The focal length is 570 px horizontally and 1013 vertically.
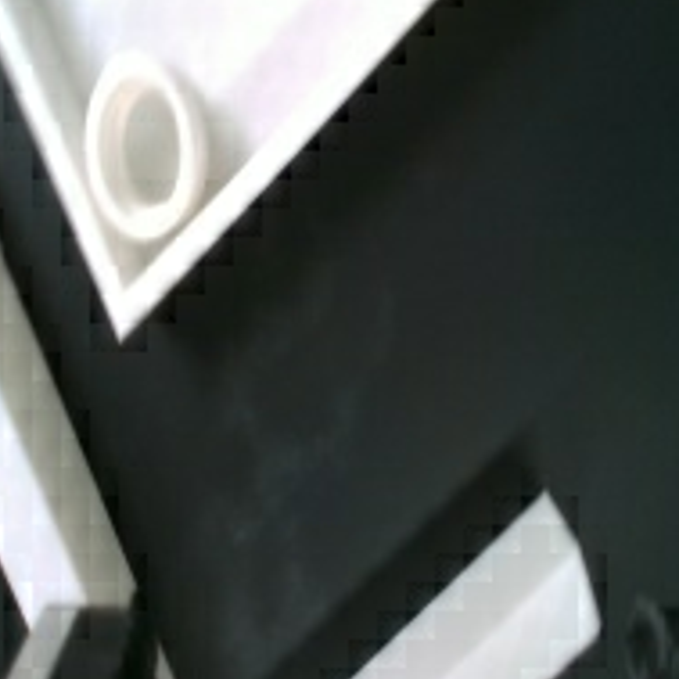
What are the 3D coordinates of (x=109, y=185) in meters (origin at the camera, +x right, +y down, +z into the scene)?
(-0.073, -0.028, 0.183)

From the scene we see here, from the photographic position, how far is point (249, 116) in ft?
0.665

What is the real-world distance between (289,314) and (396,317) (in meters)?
0.041

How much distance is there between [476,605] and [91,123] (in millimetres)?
161

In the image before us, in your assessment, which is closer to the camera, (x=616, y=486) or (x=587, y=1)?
(x=587, y=1)

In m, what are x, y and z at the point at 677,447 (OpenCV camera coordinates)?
(0.136, 0.025, 0.227)

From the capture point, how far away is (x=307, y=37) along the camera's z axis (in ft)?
0.658

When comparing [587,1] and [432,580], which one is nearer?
[587,1]

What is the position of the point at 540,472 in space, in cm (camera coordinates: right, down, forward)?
(8.0, 3.0, 22.5)

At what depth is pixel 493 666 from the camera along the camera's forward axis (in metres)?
0.204

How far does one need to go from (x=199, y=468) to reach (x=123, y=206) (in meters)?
0.064

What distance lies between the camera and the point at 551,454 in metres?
0.224

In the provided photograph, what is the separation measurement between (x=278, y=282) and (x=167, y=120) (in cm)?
5.0

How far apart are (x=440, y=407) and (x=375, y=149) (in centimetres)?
6.2

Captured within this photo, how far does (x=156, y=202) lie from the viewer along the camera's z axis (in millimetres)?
203

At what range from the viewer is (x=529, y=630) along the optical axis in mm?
203

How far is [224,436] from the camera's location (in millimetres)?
218

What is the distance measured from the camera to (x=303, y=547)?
0.736ft

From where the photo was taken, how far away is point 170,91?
177 millimetres

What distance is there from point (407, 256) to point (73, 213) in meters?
0.114
